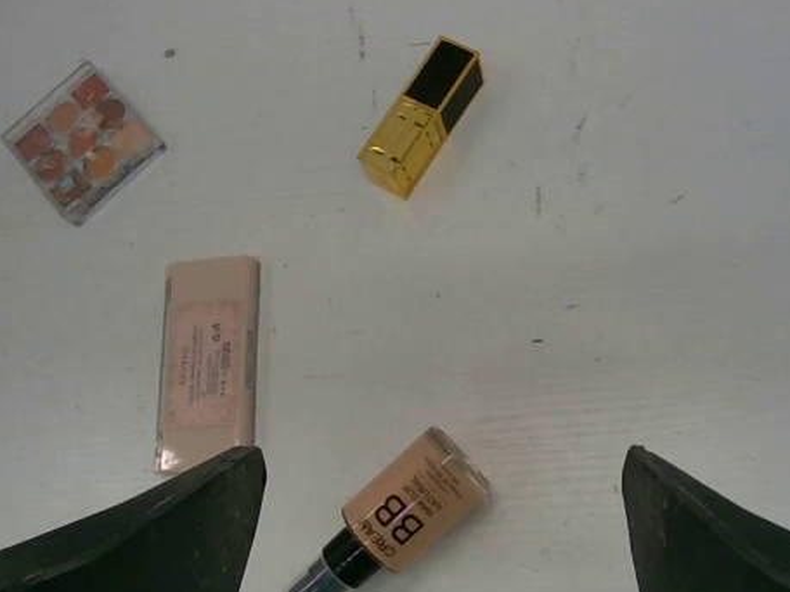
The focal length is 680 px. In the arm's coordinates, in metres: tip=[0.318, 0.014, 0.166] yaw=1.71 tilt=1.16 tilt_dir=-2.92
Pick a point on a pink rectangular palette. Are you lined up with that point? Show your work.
Pink rectangular palette: pixel (207, 360)
Where the gripper would land if lowered vertically: (516, 519)
Error right in the picture ≈ -0.144 m
Error up in the picture ≈ 0.073 m
Picture right, in the arm's axes = (cos(yaw), sin(yaw)) = (cos(1.71), sin(1.71)) = (-0.139, 0.990)
Picture up, in the arm's axes = (-sin(yaw), cos(yaw)) = (-0.990, -0.139)
Move = error right * picture right + error up * picture up = -0.144 * (-0.139, 0.990) + 0.073 * (-0.990, -0.139) = (-0.052, -0.153) m
Target = tip + move = (0.318, 0.014) + (-0.052, -0.153) = (0.266, -0.139) m
Distance to move = sqrt((-0.052)^2 + (-0.153)^2) = 0.162 m
Lined up (within 0.02 m)? 0.162 >= 0.02, so no
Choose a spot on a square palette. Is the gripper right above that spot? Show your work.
Square palette: pixel (82, 139)
Where the gripper would land if lowered vertically: (516, 519)
Error right in the picture ≈ -0.233 m
Error up in the picture ≈ 0.201 m
Picture right, in the arm's axes = (cos(yaw), sin(yaw)) = (cos(1.71), sin(1.71)) = (-0.139, 0.990)
Picture up, in the arm's axes = (-sin(yaw), cos(yaw)) = (-0.990, -0.139)
Move = error right * picture right + error up * picture up = -0.233 * (-0.139, 0.990) + 0.201 * (-0.990, -0.139) = (-0.167, -0.259) m
Target = tip + move = (0.318, 0.014) + (-0.167, -0.259) = (0.151, -0.245) m
Distance to move = sqrt((-0.167)^2 + (-0.259)^2) = 0.308 m
Lined up (within 0.02 m)? 0.308 >= 0.02, so no
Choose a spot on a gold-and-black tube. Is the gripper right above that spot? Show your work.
Gold-and-black tube: pixel (420, 120)
Where the gripper would land if lowered vertically: (516, 519)
Error right in the picture ≈ -0.040 m
Error up in the picture ≈ 0.181 m
Picture right, in the arm's axes = (cos(yaw), sin(yaw)) = (cos(1.71), sin(1.71)) = (-0.139, 0.990)
Picture up, in the arm's axes = (-sin(yaw), cos(yaw)) = (-0.990, -0.139)
Move = error right * picture right + error up * picture up = -0.040 * (-0.139, 0.990) + 0.181 * (-0.990, -0.139) = (-0.174, -0.065) m
Target = tip + move = (0.318, 0.014) + (-0.174, -0.065) = (0.144, -0.051) m
Distance to move = sqrt((-0.174)^2 + (-0.065)^2) = 0.186 m
Lined up (within 0.02 m)? 0.186 >= 0.02, so no
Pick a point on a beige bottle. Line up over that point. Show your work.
Beige bottle: pixel (387, 523)
Where the gripper would land if lowered vertically: (516, 519)
Error right in the picture ≈ -0.047 m
Error up in the picture ≈ -0.004 m
Picture right, in the arm's axes = (cos(yaw), sin(yaw)) = (cos(1.71), sin(1.71)) = (-0.139, 0.990)
Picture up, in the arm's axes = (-sin(yaw), cos(yaw)) = (-0.990, -0.139)
Move = error right * picture right + error up * picture up = -0.047 * (-0.139, 0.990) + (-0.004) * (-0.990, -0.139) = (0.010, -0.046) m
Target = tip + move = (0.318, 0.014) + (0.010, -0.046) = (0.328, -0.032) m
Distance to move = sqrt(0.010^2 + (-0.046)^2) = 0.047 m
Already lined up (within 0.02 m)? 0.047 >= 0.02, so no
